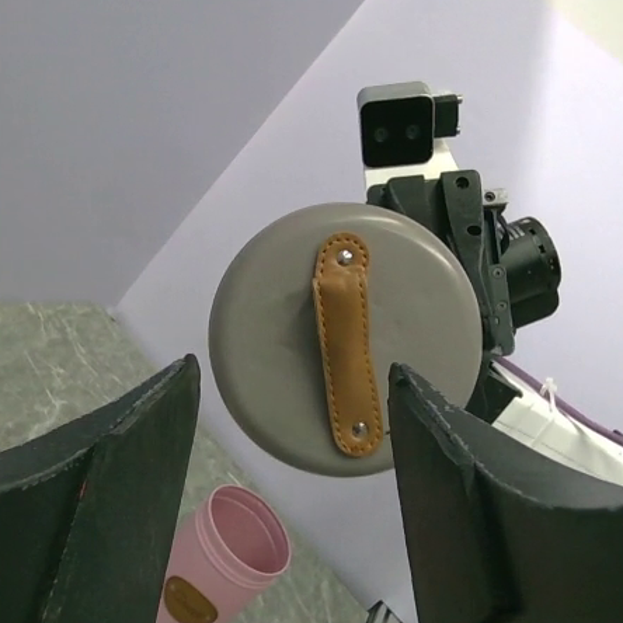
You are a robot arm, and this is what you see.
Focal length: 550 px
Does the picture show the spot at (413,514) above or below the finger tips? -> Below.
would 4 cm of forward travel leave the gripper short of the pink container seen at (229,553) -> Yes.
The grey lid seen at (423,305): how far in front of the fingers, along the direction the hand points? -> Approximately 5 cm.
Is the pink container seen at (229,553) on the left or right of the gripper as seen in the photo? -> Left.
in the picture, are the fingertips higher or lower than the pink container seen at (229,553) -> Higher.
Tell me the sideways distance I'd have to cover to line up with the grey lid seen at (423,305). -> 5 cm right.
